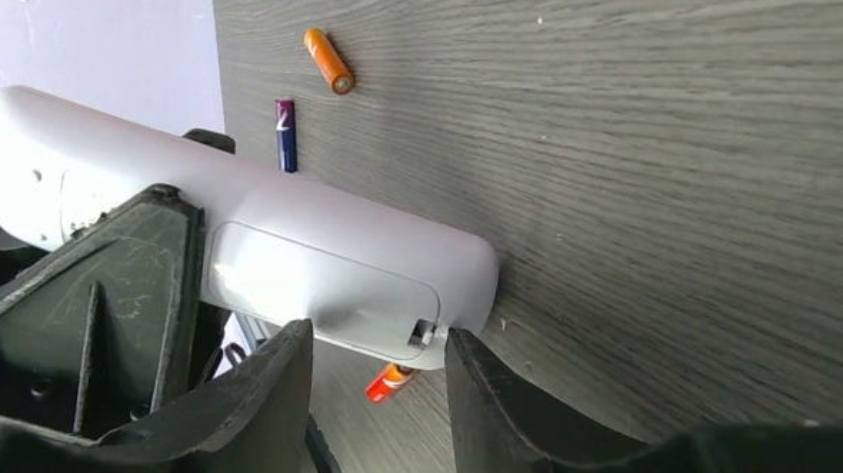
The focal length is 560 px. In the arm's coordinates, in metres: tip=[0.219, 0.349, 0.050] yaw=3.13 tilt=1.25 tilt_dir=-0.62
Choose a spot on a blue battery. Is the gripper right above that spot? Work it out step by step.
Blue battery: pixel (286, 126)
Going straight down, the gripper lands at: (377, 337)
Gap right in the picture ≈ -0.200 m
Gap up in the picture ≈ 0.045 m
Picture right, in the arm's axes = (cos(yaw), sin(yaw)) = (cos(3.13), sin(3.13)) = (-1.000, 0.012)
Picture up, in the arm's axes = (-sin(yaw), cos(yaw)) = (-0.012, -1.000)
Move = gap right × picture right + gap up × picture up = -0.200 × (-1.000, 0.012) + 0.045 × (-0.012, -1.000) = (0.199, -0.047) m
Target = tip + move = (0.219, 0.349) + (0.199, -0.047) = (0.418, 0.302) m
Distance to move = √(0.199² + (-0.047)²) = 0.204 m
Lined up (within 0.02 m)? 0.204 ≥ 0.02, so no
